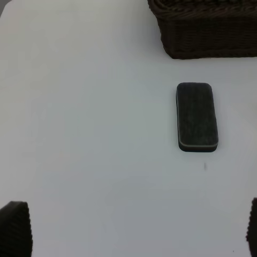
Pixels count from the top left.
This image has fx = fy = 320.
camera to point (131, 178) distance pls 16.0 in.
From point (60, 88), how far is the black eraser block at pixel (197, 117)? 8.3 in.
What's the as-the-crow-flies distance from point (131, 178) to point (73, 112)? 5.3 in.
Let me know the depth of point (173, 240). 14.2 in.
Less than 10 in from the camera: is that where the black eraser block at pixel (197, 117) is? No.
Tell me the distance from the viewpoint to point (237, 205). 15.0 in.
